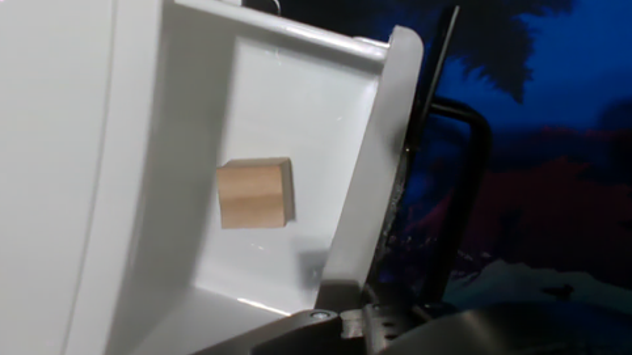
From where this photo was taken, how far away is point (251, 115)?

approx. 30.2 cm

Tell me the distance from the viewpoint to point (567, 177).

approx. 38.0 cm

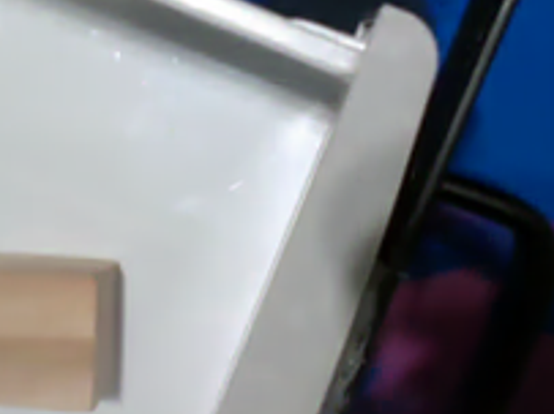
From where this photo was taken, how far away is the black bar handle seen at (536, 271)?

approx. 37.9 cm

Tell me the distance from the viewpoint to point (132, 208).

approx. 30.7 cm

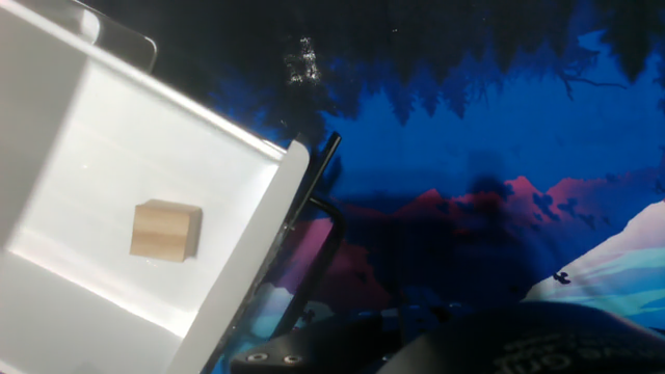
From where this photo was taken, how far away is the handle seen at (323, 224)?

approx. 40.7 cm

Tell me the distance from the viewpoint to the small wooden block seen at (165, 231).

approx. 27.2 cm

